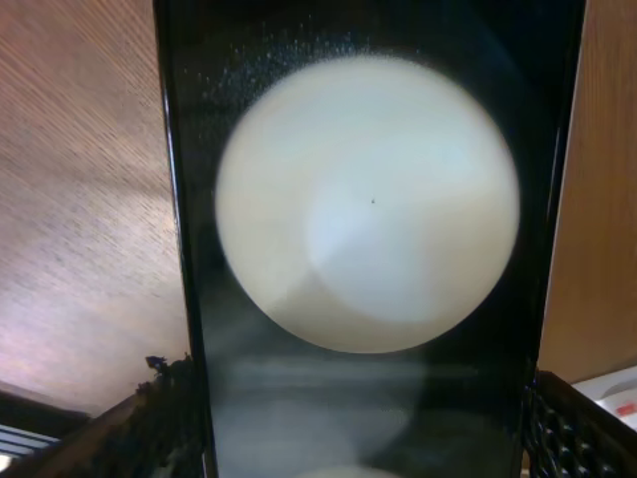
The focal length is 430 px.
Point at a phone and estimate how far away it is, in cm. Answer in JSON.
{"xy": [405, 412], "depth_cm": 9.2}
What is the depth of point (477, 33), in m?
0.071
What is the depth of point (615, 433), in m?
0.065
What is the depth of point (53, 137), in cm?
18.3
